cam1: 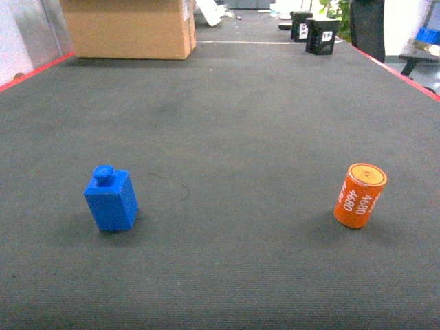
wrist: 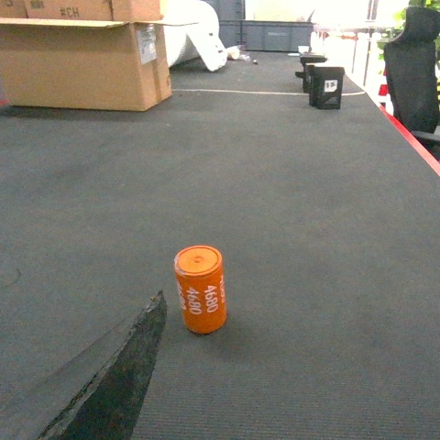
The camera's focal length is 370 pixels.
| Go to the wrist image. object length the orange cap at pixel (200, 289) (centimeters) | 9.0 |
